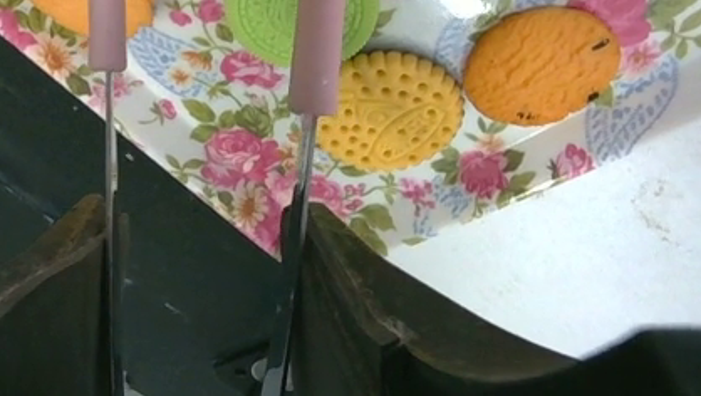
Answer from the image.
Is pixel (384,270) further away from the camera than pixel (282,150)?

Nope

Is pixel (624,84) further away from the camera than pixel (86,385)?

Yep

Is pixel (455,215) further away from the camera than pixel (67,328)?

Yep

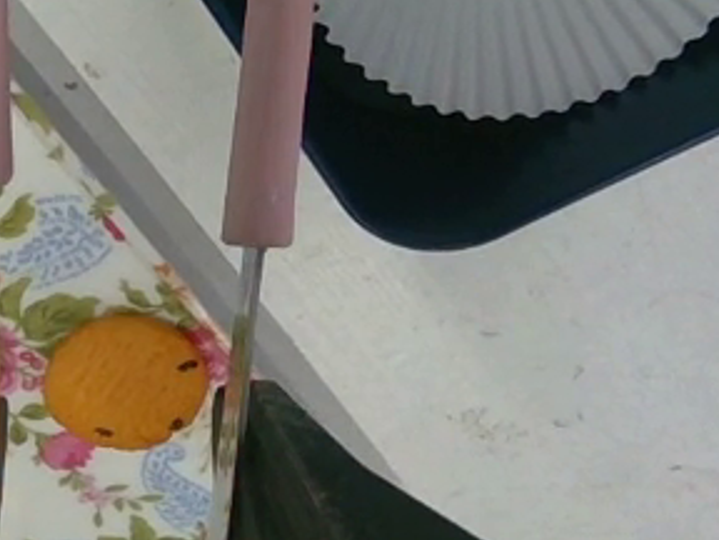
Is pixel (690,311) further away from the camera than pixel (106,76)?

Yep

Is pixel (480,428) further away from the camera than pixel (71,153)?

Yep

Is pixel (680,263) further away from the camera than pixel (508,518)?

Nope

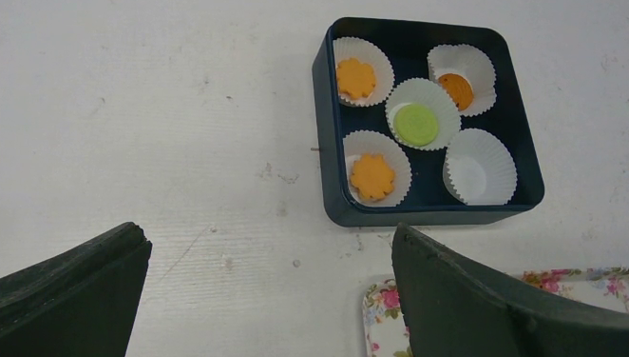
Is pixel (230,50) further away from the camera than pixel (245,247)?

Yep

